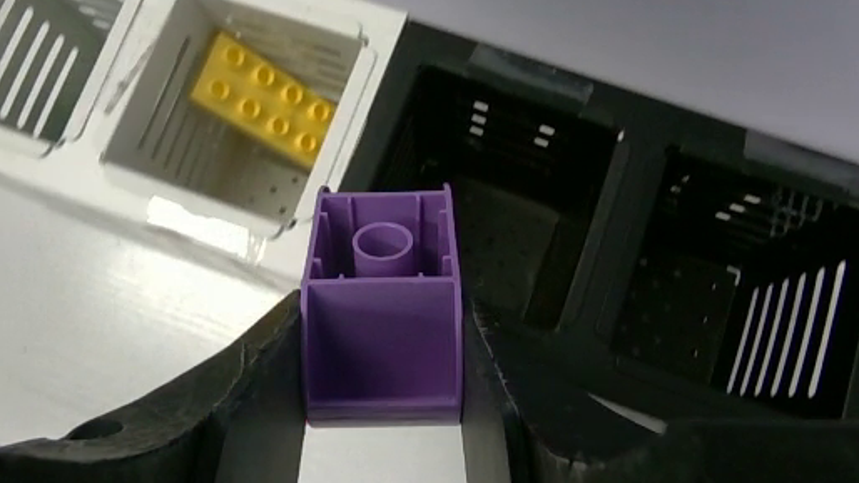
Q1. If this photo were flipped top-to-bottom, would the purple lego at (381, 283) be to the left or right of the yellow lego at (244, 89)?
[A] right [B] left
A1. A

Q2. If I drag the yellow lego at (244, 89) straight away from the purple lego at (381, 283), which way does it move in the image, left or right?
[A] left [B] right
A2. A

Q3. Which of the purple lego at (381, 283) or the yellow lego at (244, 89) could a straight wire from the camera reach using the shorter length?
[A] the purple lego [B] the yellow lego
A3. A

